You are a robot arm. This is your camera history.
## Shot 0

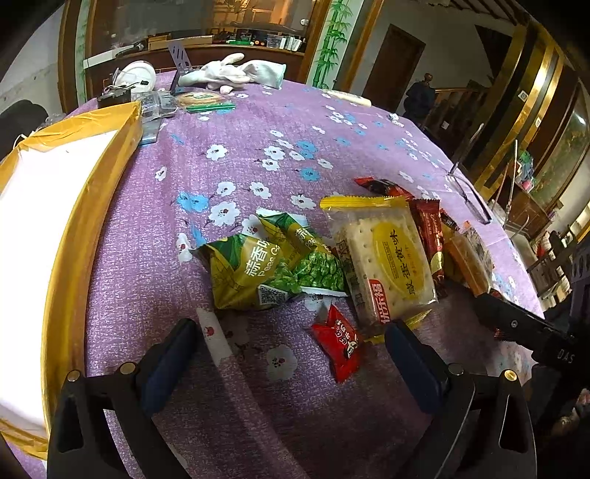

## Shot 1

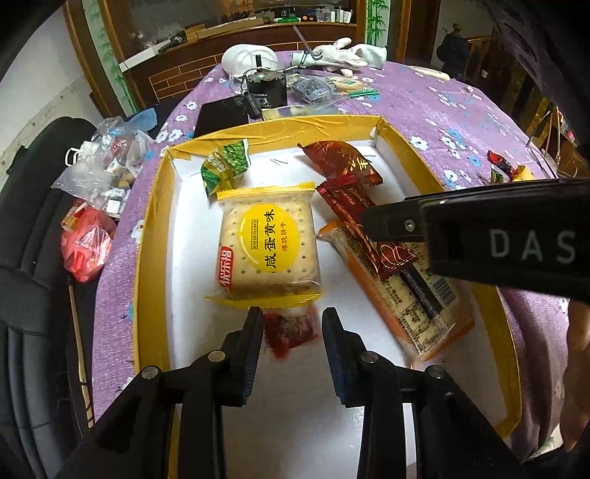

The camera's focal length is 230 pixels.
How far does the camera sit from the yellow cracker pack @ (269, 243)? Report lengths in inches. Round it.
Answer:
approximately 6 inches
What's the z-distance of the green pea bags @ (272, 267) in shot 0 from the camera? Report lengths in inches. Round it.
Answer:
approximately 4 inches
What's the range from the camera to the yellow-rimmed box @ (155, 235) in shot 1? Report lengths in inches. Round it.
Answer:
approximately 6 inches
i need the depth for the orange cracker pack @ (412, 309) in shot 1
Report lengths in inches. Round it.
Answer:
approximately 5 inches
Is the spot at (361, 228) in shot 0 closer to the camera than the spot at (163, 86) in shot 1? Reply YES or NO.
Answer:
YES
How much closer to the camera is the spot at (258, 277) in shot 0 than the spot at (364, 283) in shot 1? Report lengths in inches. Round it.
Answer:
2 inches
